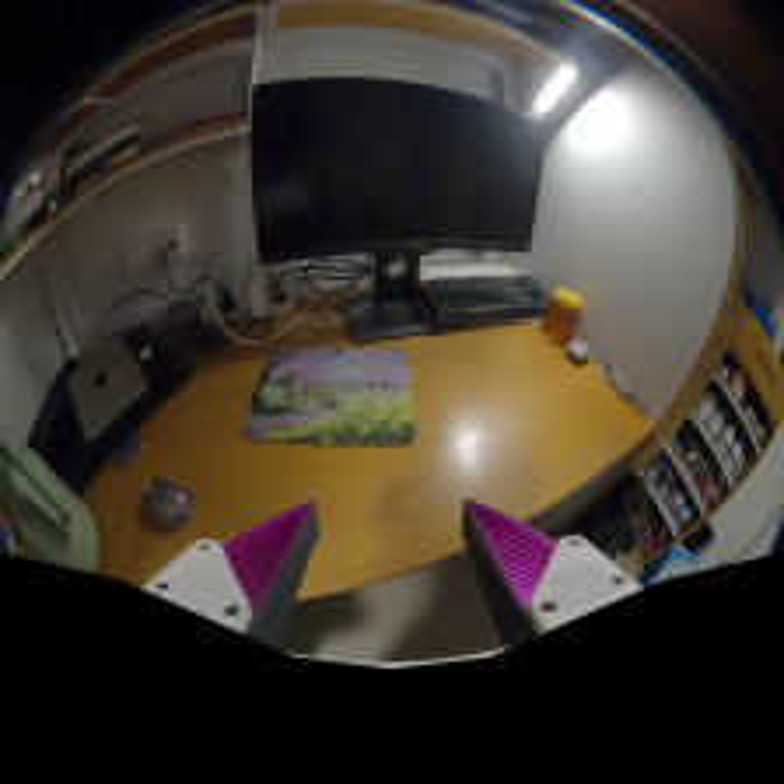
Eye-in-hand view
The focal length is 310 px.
(1) What's the range from the camera to the large dark monitor seen at (393,162) in inches? Digits only.
Solution: 15.2
(2) What's the range from the camera to the wooden desk seen at (491,421) in inches? Digits only.
Solution: 18.8
(3) What's the range from the camera to the keyboard seen at (481,306) in inches? Digits only.
Solution: 25.1
(4) What's the range from the camera to the orange cup seen at (565,316) in inches? Digits only.
Solution: 23.9
(5) What's the range from the camera to the flowered mouse mat seen at (337,393) in inches? Digits only.
Solution: 19.5
(6) Do you know how wide the flowered mouse mat seen at (337,393) is in inches? Digits only.
Solution: 10.4
